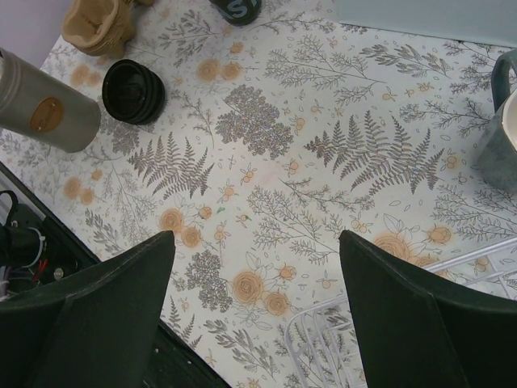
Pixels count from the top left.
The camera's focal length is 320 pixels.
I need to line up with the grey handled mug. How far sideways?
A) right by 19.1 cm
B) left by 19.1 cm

A

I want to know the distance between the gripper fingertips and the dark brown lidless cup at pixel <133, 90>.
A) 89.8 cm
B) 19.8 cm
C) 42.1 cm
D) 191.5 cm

C

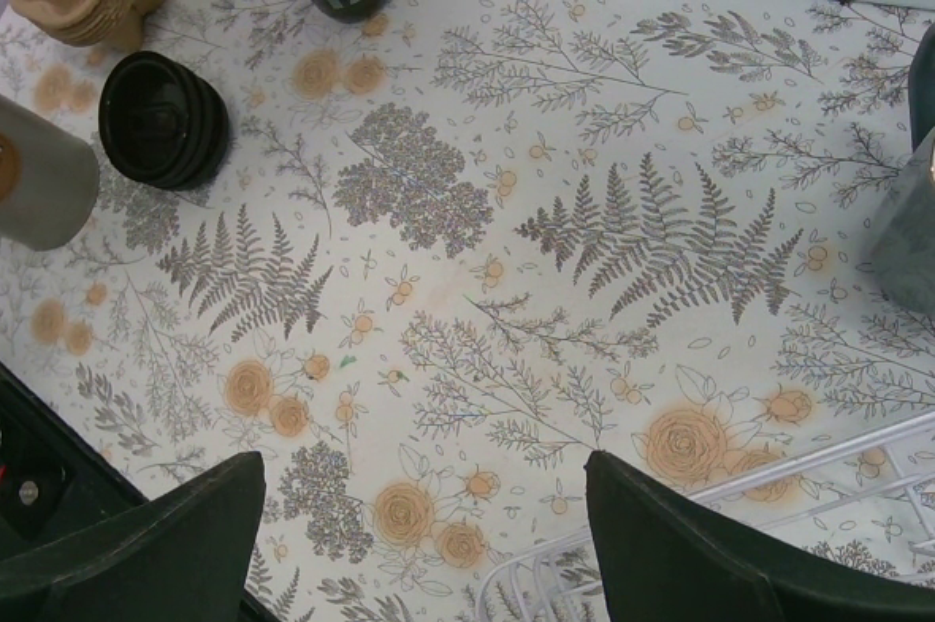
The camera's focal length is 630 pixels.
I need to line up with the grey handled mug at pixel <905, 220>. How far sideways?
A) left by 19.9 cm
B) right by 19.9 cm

B

